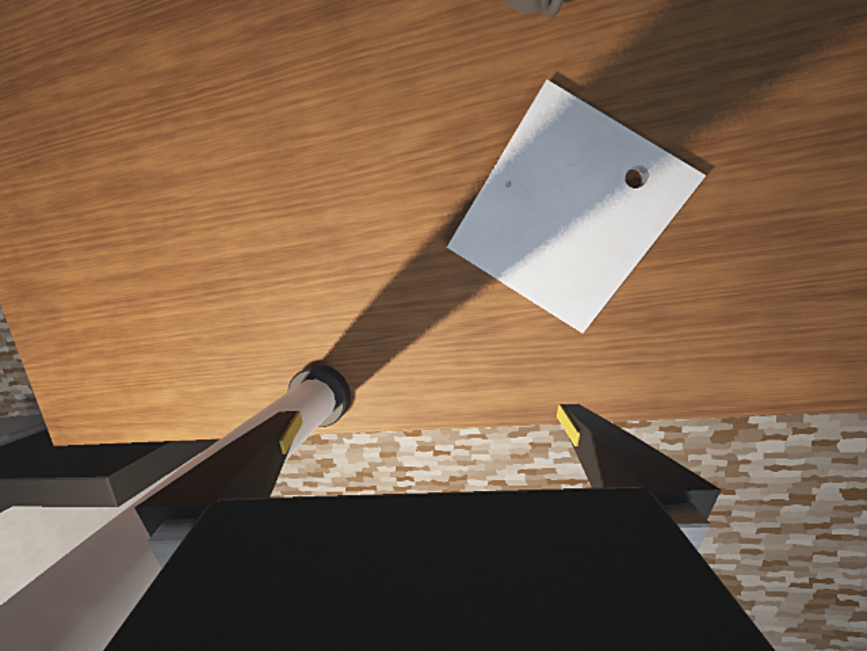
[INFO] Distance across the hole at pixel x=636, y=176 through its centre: 0.02 m
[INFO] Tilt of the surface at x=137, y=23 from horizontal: 0 deg
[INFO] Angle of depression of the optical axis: 76 deg
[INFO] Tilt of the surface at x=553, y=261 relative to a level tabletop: 0 deg
